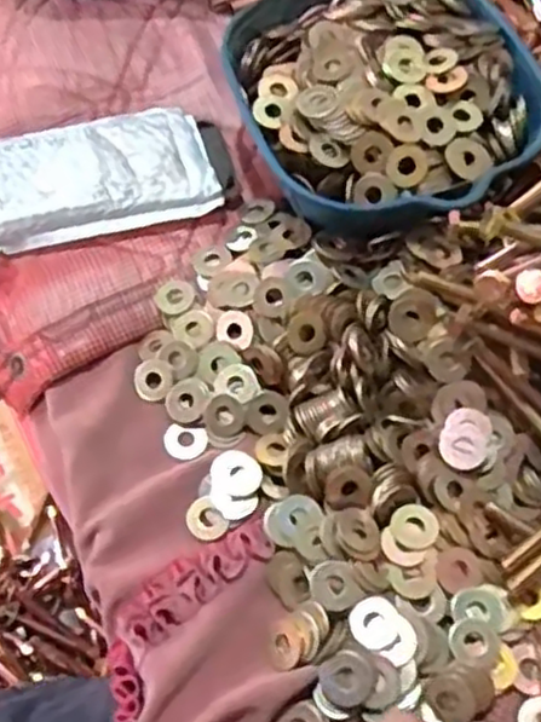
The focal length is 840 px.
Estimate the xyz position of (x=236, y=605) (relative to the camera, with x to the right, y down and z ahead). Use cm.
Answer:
(-1.8, 12.8, 44.4)

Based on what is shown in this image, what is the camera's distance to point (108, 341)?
1.692 ft

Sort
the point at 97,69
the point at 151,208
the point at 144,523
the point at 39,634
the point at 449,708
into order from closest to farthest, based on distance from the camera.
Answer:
the point at 449,708 < the point at 144,523 < the point at 151,208 < the point at 97,69 < the point at 39,634

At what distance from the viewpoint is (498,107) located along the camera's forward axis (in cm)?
52.0

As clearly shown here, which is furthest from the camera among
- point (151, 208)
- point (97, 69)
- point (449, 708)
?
point (97, 69)

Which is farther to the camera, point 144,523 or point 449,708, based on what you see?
point 144,523

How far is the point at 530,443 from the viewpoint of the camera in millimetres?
484

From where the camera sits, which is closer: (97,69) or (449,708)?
(449,708)

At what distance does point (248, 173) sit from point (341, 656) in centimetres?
32.2

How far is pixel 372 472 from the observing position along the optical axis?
46.5 cm

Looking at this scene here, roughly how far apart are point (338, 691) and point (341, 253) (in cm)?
24.4

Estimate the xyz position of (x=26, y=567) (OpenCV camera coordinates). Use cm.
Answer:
(-25.9, 21.9, 88.1)

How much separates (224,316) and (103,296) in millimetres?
77

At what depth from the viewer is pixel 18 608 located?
33.58 inches

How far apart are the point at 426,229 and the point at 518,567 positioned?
20.3cm

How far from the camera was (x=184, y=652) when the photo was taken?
17.07 inches

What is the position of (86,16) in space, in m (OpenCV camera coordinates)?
(-0.137, -0.257, 0.618)

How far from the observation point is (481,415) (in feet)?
1.58

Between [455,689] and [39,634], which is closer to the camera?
[455,689]

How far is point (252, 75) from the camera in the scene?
53.9 cm

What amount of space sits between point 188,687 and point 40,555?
506 mm

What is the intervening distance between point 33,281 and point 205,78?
0.672 feet

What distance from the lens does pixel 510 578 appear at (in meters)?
0.44
